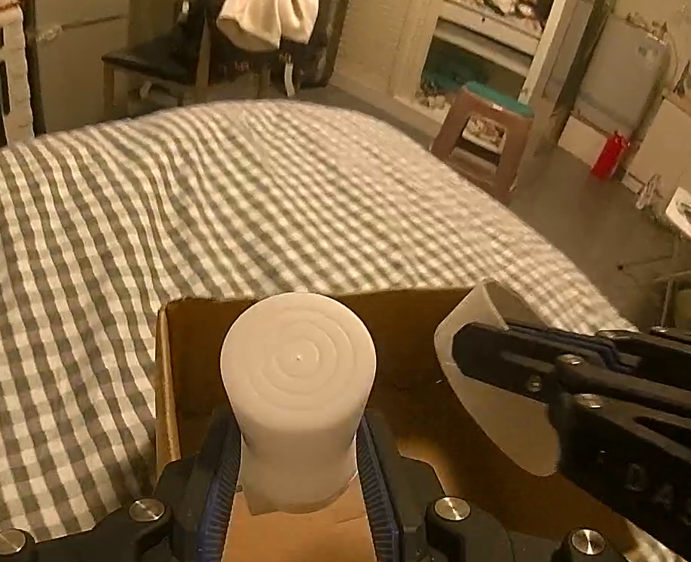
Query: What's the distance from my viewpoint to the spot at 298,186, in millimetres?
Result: about 488 mm
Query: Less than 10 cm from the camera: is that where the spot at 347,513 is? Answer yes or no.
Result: no
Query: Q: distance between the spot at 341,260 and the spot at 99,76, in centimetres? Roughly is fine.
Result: about 177 cm
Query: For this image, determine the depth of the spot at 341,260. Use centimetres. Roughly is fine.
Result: about 41 cm
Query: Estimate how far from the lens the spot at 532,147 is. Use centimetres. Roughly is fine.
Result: about 254 cm
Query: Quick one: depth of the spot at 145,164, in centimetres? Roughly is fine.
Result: about 41 cm
